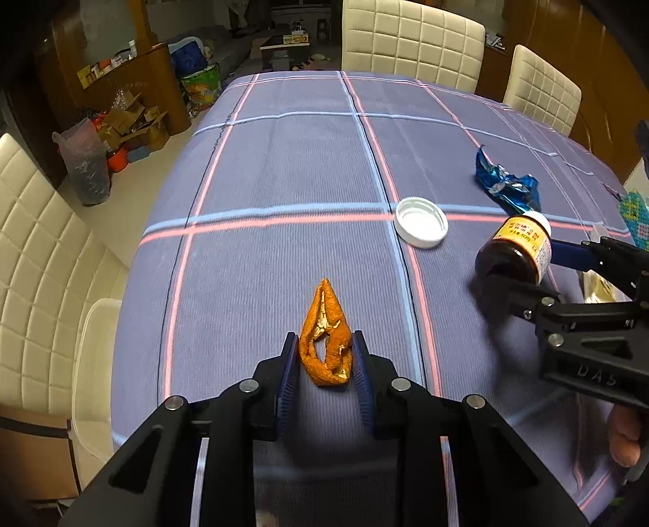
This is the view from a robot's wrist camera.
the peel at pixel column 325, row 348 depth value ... 5 inches.
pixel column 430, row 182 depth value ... 8 inches.
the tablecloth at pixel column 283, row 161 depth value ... 8 inches.
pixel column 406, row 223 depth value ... 7 inches.
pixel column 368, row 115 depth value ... 10 inches.
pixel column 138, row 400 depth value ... 4 inches.
